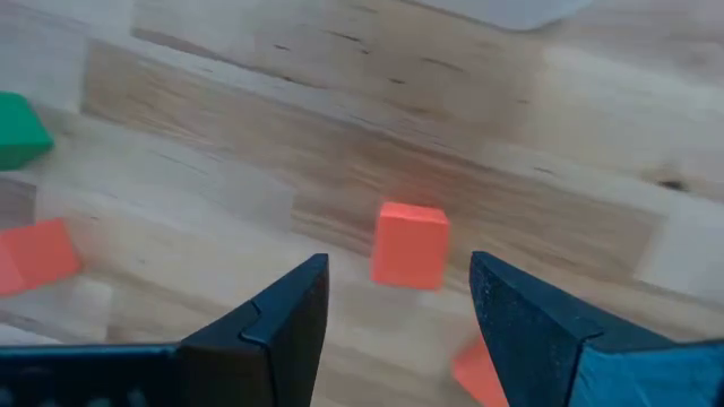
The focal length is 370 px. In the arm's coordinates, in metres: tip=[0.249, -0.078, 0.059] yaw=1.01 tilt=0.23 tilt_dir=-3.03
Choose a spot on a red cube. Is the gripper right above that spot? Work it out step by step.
Red cube: pixel (410, 244)
Where the gripper would land: (409, 231)
Error right in the image ≈ 0.000 m
Error up in the image ≈ -0.006 m
Image right, in the arm's axes = (cos(yaw), sin(yaw)) = (cos(1.01), sin(1.01)) = (0.532, 0.847)
Image up, in the arm's axes = (-sin(yaw), cos(yaw)) = (-0.847, 0.532)
Move = error right × image right + error up × image up = 0.000 × (0.532, 0.847) + (-0.006) × (-0.847, 0.532) = (0.005, -0.003) m
Goal = tip + move = (0.249, -0.078) + (0.005, -0.003) = (0.254, -0.081) m
Distance to move = √(0.005² + (-0.003)²) = 0.006 m
Lined up (within 0.02 m)? 0.006 < 0.02, so yes
